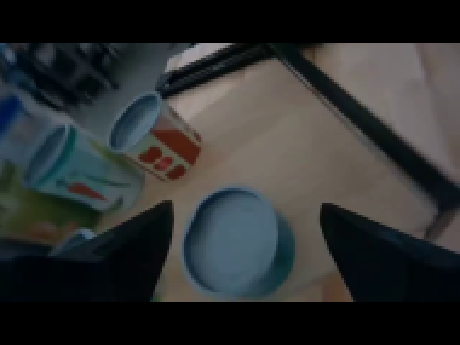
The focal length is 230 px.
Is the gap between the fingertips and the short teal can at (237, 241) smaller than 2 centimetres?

no

